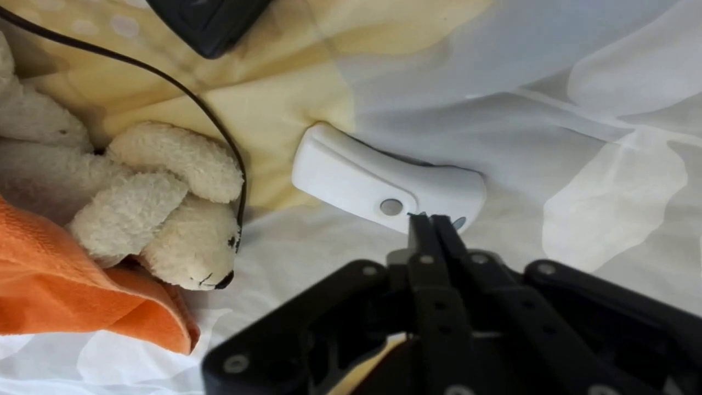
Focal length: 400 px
### Checking: how far is the surface at [25, 48] from the surface at [207, 308]? Report lengths in centimeters. Format: JSON
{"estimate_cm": 23.6}

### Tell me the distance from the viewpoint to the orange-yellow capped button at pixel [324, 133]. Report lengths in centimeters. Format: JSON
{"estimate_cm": null}

### Taking 40 cm as the threshold, is the surface at [46, 50] beyond it from the camera? Format: JSON
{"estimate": false}

### Where in the image do you see a plush bear, and how far from the camera (in centimeters)? Format: JSON
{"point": [181, 219], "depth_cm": 24.2}

